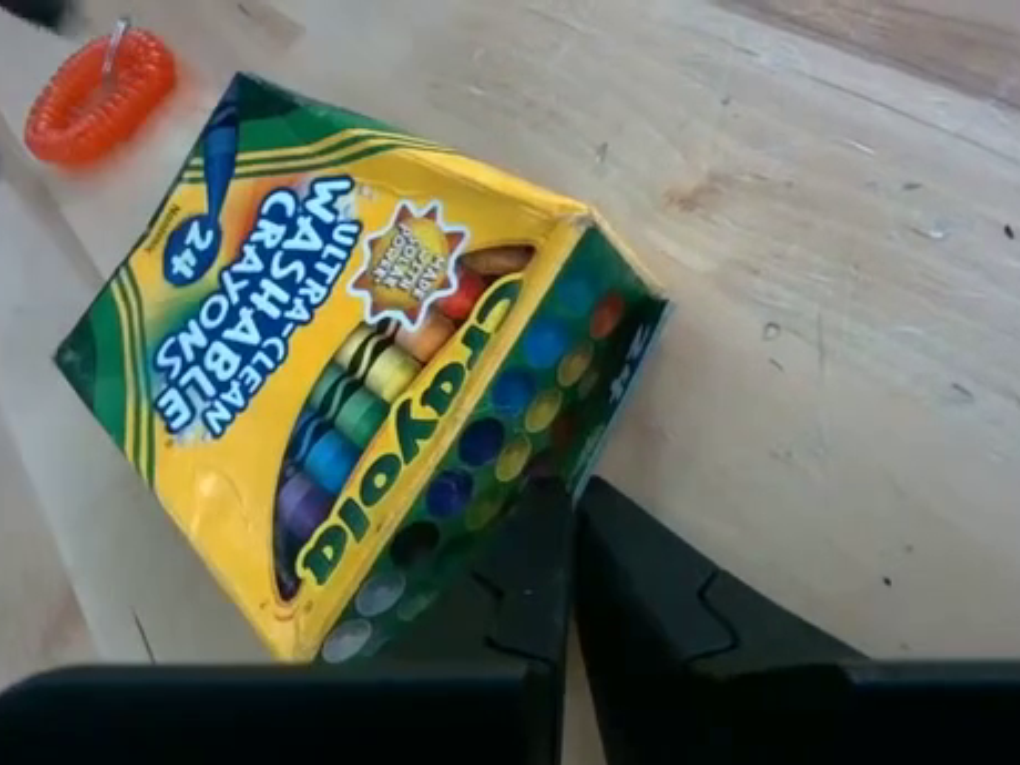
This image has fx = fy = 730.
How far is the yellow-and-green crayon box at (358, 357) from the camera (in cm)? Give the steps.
True size ≈ 6.7 cm
Edges: (216, 577), (484, 164)
Apparent size = √((484 - 216)² + (577 - 164)²) = 492 px
Distance = focal length · true size / apparent size = 730 · 6.7 / 492 = 9.9 cm
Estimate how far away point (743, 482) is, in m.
0.094
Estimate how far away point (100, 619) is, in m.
0.139
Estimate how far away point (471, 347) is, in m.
0.091
